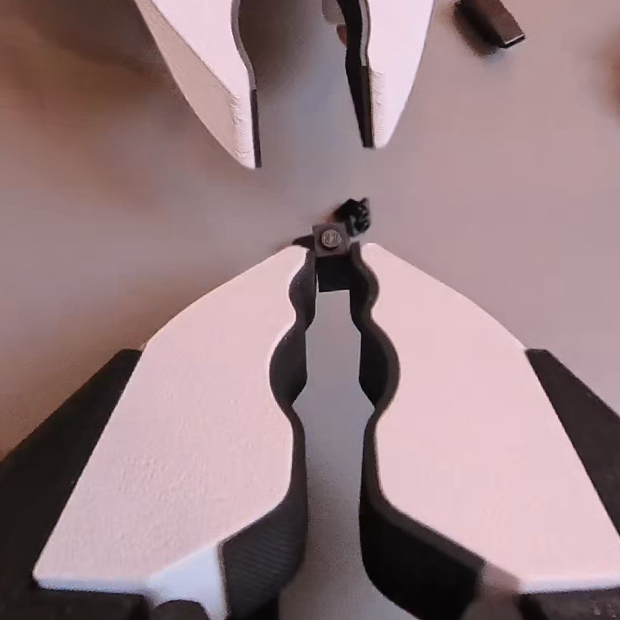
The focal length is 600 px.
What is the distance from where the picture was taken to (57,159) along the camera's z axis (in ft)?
0.739

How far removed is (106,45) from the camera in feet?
0.789

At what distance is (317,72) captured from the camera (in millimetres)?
223

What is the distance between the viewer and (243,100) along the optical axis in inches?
5.60

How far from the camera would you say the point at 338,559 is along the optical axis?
0.549 feet

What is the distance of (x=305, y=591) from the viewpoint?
0.166 metres

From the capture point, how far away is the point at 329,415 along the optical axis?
18.0 cm

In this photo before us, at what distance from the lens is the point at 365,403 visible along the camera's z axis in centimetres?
18.0

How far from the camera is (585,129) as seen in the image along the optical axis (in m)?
0.199
